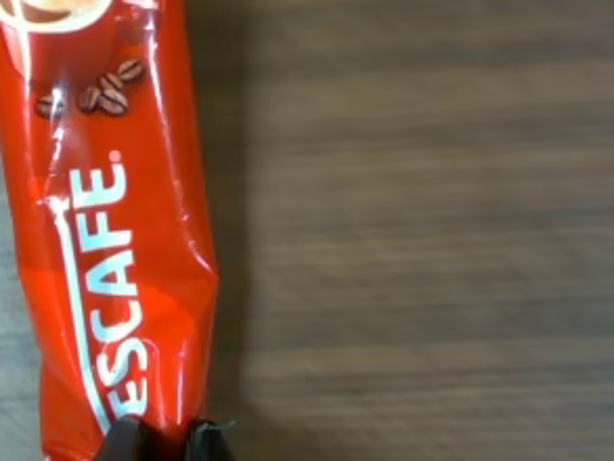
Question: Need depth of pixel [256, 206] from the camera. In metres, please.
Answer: In camera coordinates, pixel [256, 206] has a depth of 0.108 metres.

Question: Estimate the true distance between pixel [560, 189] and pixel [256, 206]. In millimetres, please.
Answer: Pixel [560, 189] and pixel [256, 206] are 46 millimetres apart.

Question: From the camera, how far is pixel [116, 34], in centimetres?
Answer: Along the camera's viewing axis, pixel [116, 34] is 8.7 centimetres out.

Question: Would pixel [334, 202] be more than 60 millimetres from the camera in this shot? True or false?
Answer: true

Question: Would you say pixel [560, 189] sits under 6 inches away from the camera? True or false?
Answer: true

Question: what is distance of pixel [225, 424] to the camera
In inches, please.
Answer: Looking through the camera, pixel [225, 424] is about 4.1 inches away.

